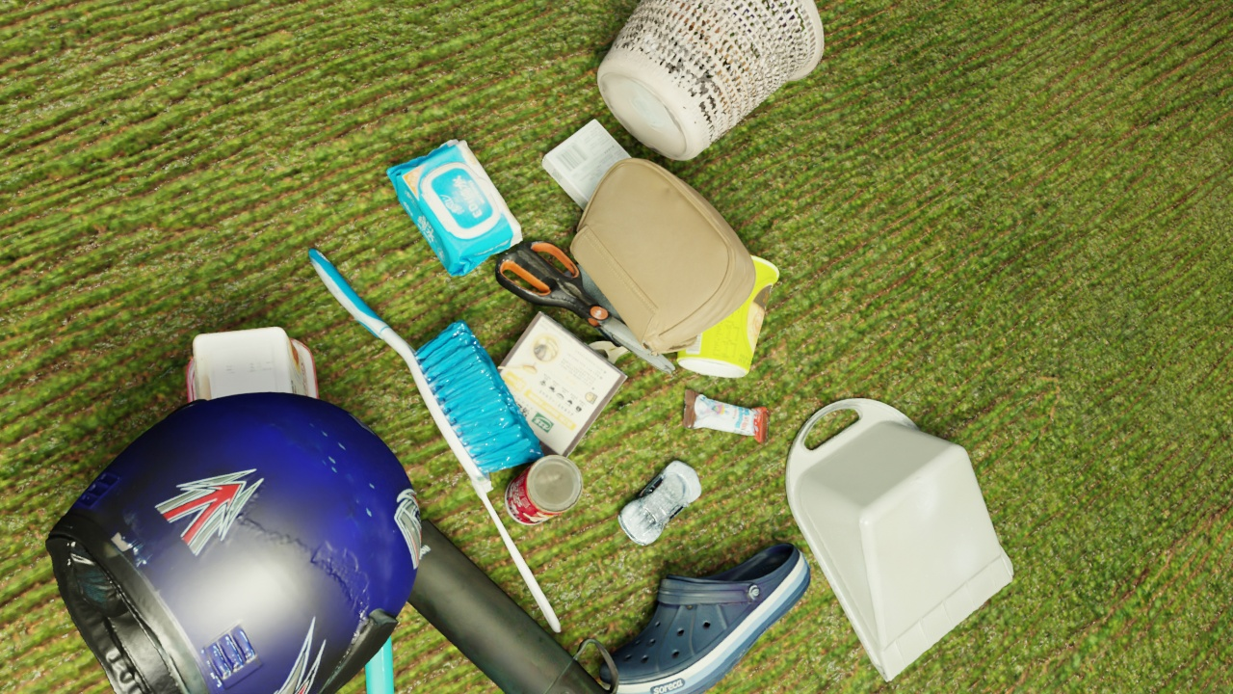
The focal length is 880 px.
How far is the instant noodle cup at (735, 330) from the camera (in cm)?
98.7
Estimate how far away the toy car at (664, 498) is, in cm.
94.2
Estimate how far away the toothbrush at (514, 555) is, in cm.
89.4
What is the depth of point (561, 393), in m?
0.89
